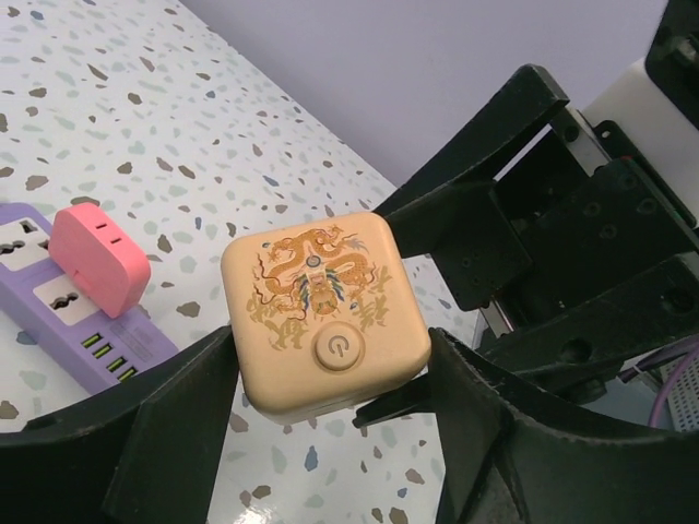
After a horizontal flip of this frame, like a selfie preview, where would the purple power strip appear: left or right? -> right
Suppose a check flags an error unless the purple power strip sits left of the gripper from the camera's view. Would the check pass? -> yes
For 'the gripper does not have the plug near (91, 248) on its ___ side' to be accurate in the camera view, which word goes in the blank, right or left? -> right
Cutting away the image from the bottom up, is the plug gone before the purple power strip? -> no
Where would you grab the plug, its right or left side, to pull it in toward the middle of the image? -> right
